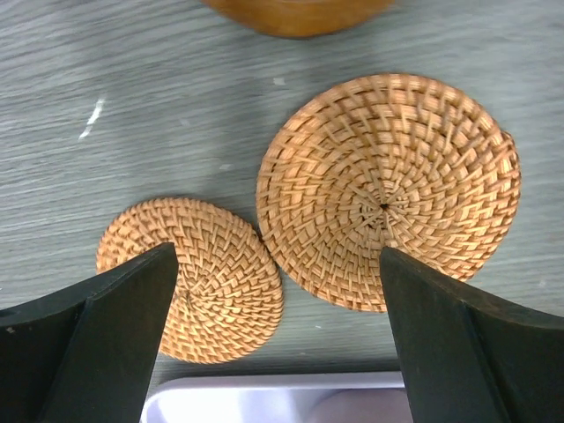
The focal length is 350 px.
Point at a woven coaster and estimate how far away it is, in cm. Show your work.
Pixel: (392, 160)
Endpoints: (263, 235), (512, 141)
Size in the image = √((512 − 263)² + (235 − 141)²) = 266 px
Actual size ≈ 10.5 cm
Distance from the camera = focal length × actual size / size in the image = 350 × 10.5 / 266 = 13.8 cm
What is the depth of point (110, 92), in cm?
14.2
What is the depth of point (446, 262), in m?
0.15
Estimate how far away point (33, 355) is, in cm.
6.3
